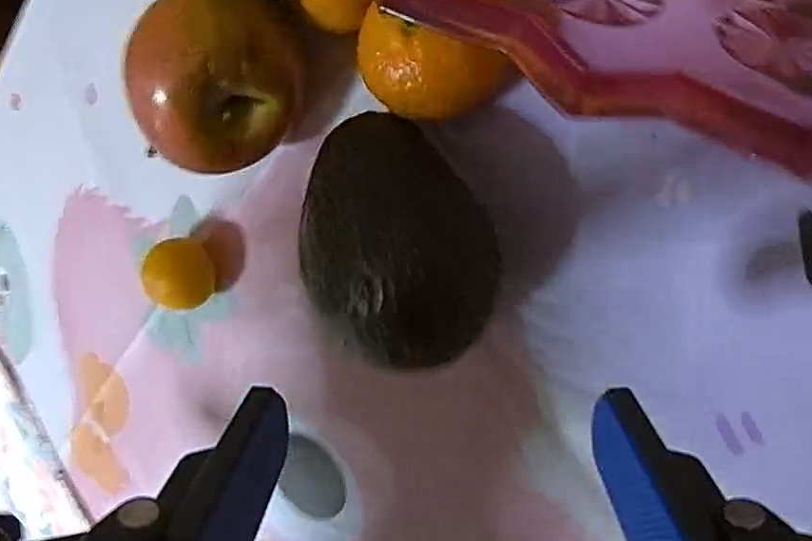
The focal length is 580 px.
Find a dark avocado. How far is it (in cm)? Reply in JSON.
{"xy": [399, 245], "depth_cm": 14.6}
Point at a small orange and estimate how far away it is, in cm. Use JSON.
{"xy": [176, 271], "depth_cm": 21.9}
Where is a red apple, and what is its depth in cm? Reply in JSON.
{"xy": [208, 77], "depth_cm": 16.2}
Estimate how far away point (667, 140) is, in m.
0.160
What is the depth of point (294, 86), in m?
0.183
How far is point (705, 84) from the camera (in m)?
0.094
